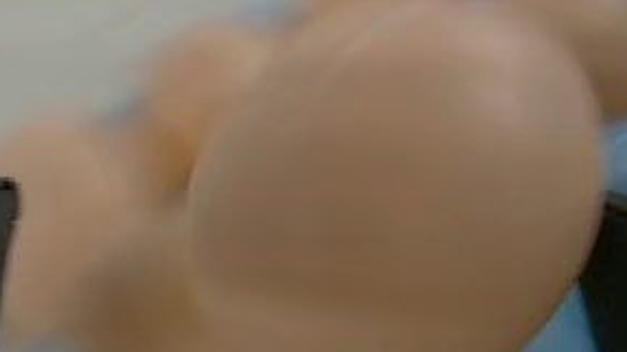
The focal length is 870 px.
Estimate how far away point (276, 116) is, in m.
0.085
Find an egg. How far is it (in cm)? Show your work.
Position in the image: (394, 204)
Opposite edges: (257, 88), (542, 322)
Span in the image = √((542 - 257)² + (322 - 88)²) = 369 px
Real span ≈ 3.6 cm
Depth = focal length · real span / span in the image = 870 · 3.6 / 369 = 8.5 cm
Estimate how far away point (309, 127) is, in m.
0.083
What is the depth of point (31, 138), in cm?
15.8
